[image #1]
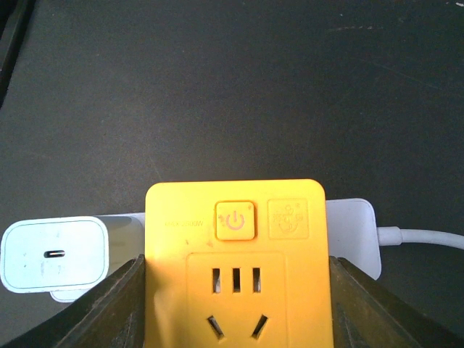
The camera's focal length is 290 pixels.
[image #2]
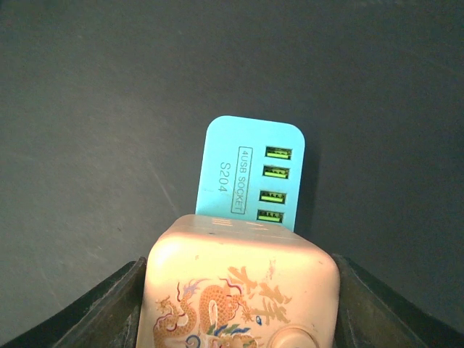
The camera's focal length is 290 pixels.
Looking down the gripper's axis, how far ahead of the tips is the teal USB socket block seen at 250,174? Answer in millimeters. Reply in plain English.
Estimated 54 mm.
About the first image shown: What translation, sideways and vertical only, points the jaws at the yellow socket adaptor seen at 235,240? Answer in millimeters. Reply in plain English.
Jog 1 mm left and 13 mm up.
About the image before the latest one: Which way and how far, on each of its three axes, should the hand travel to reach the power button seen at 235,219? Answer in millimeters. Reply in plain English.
Should be 1 mm left, 19 mm up and 4 mm forward.
